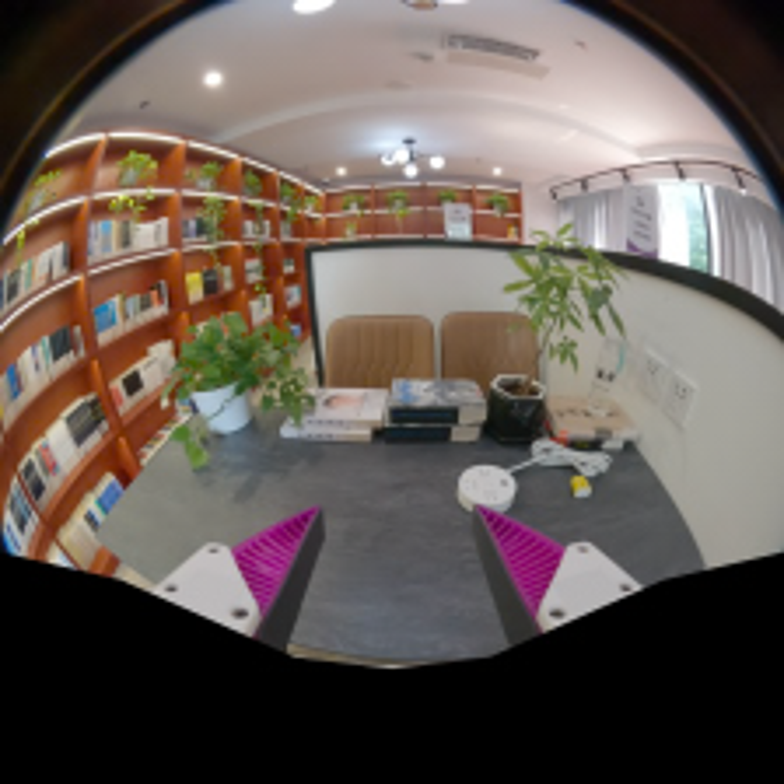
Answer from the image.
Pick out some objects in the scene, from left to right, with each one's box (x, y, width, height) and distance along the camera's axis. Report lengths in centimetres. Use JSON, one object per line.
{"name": "potted plant", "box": [161, 312, 154, 157], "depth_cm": 59.4}
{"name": "potted plant", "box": [186, 161, 38, 31], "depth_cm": 159.0}
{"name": "white plant pot", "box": [192, 385, 60, 49], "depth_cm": 67.3}
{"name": "potted plant", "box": [242, 172, 20, 24], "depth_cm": 220.0}
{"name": "book", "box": [280, 416, 91, 25], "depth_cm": 65.5}
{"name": "book", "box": [301, 388, 87, 39], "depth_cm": 70.3}
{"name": "brown chair", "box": [326, 315, 108, 73], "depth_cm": 114.5}
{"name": "potted plant", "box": [385, 189, 25, 42], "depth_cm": 411.7}
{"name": "book", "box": [388, 378, 98, 46], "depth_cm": 64.0}
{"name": "potted plant", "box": [438, 189, 20, 17], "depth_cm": 403.2}
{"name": "brown chair", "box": [441, 312, 98, 84], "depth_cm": 113.5}
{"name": "white round power strip", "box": [458, 466, 60, 45], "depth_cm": 47.1}
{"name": "black plant pot", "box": [486, 374, 60, 70], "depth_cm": 59.5}
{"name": "potted plant", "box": [486, 192, 25, 25], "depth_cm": 390.7}
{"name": "white cable", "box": [508, 438, 104, 38], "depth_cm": 56.1}
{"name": "book", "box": [546, 396, 94, 52], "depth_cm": 60.0}

